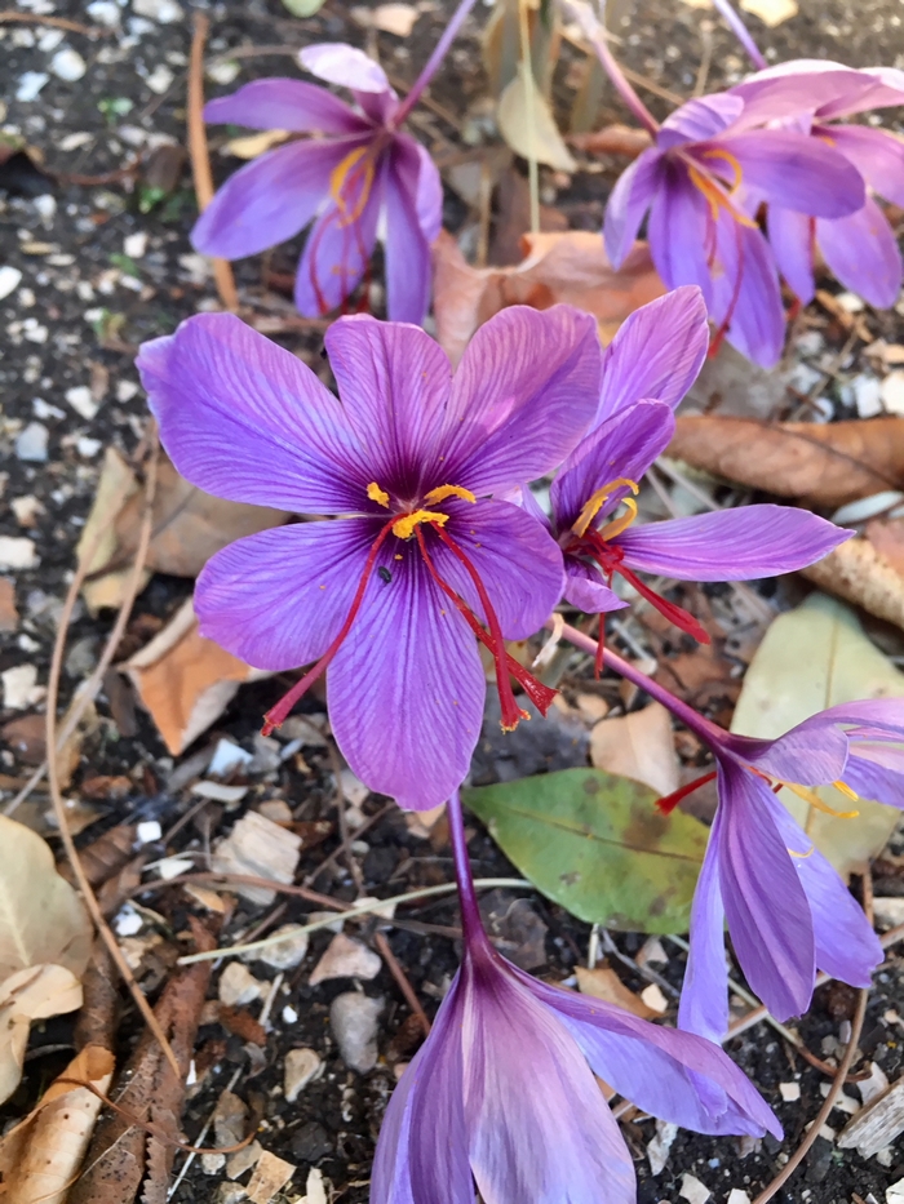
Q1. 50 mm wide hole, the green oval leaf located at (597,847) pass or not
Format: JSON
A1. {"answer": true}

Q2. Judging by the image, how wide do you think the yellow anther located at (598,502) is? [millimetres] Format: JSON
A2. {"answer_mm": 2}

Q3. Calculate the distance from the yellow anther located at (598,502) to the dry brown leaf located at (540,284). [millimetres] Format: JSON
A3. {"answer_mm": 101}

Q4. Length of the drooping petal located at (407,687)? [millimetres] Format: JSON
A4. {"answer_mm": 38}

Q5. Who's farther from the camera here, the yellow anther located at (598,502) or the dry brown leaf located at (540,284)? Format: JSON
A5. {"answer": "dry brown leaf"}

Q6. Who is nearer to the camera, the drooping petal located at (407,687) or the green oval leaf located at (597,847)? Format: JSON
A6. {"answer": "drooping petal"}

